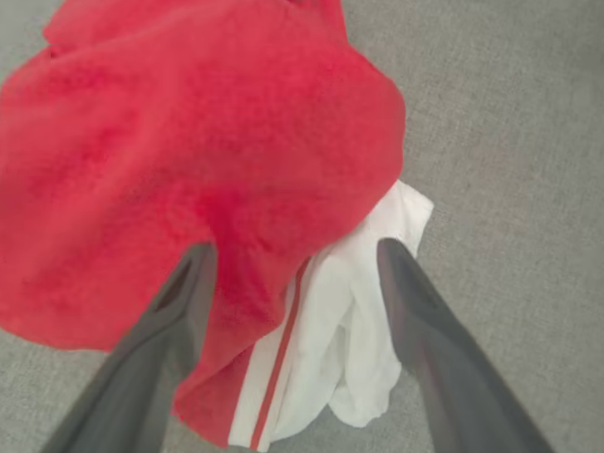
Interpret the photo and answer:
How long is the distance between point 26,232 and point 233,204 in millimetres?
78

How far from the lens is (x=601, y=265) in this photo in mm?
204

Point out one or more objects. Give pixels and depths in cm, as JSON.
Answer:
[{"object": "white sleeve", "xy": [351, 328], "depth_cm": 16.2}]

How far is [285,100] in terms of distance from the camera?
0.426 feet

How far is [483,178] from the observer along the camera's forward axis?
0.211 m

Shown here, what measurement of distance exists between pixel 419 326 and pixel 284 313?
3.71 inches

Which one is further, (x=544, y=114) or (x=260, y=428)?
(x=544, y=114)

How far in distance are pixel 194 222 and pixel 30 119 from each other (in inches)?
2.66

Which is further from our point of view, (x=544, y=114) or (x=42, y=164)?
(x=544, y=114)

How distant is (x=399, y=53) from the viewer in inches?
8.99

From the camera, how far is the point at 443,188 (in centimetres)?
20.9

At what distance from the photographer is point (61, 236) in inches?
5.81

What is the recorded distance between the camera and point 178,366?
81 mm

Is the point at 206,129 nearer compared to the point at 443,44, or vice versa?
the point at 206,129

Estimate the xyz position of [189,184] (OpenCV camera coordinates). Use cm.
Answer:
(-3.8, -1.5, 14.0)

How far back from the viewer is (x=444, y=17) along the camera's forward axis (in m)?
0.233

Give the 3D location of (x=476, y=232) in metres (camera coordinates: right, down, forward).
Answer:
(0.090, 0.003, 0.205)

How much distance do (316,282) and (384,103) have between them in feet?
0.235
